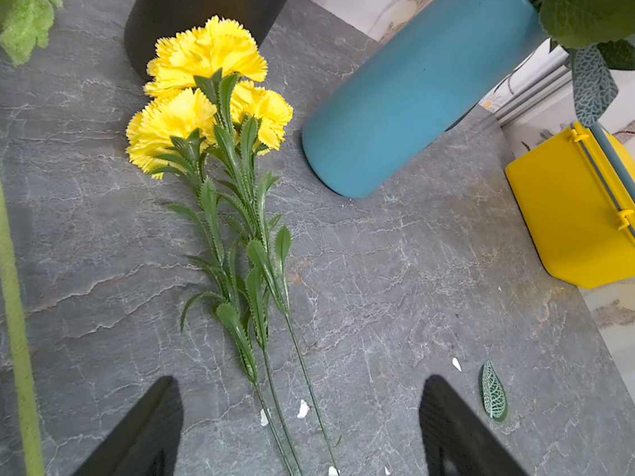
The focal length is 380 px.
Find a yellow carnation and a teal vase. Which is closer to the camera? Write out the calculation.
Yellow carnation: at (210, 48), depth ≈ 22.4 cm
Teal vase: at (454, 50), depth ≈ 26.6 cm
Compare the depths: 22.4 < 26.6
Closer: yellow carnation
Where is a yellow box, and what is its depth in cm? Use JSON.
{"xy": [600, 224], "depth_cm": 54.4}
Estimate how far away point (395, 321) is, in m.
0.342
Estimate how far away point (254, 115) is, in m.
0.277
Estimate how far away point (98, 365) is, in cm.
19.5
